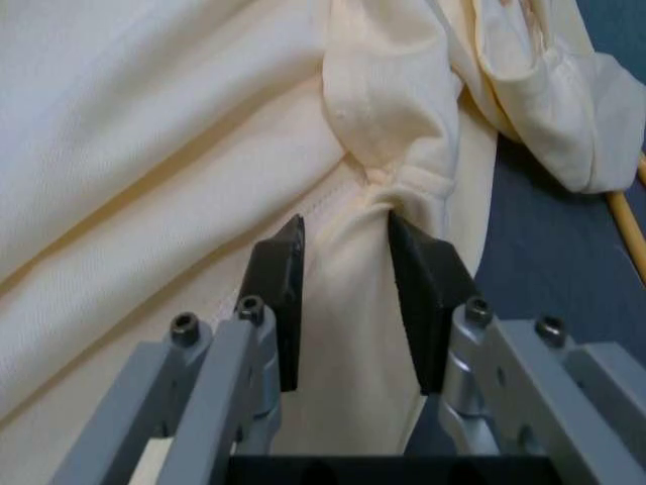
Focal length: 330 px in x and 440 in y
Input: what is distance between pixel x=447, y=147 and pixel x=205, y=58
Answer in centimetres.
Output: Just about 11.2 centimetres.
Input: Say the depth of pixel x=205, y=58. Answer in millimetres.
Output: Roughly 143 millimetres.
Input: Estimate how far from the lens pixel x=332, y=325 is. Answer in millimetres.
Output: Pixel x=332, y=325 sits about 145 millimetres away.
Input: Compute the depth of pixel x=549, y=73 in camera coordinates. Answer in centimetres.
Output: Close to 19.9 centimetres.
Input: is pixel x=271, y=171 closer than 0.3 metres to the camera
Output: yes
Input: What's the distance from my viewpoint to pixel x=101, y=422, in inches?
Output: It's about 2.6 inches away.
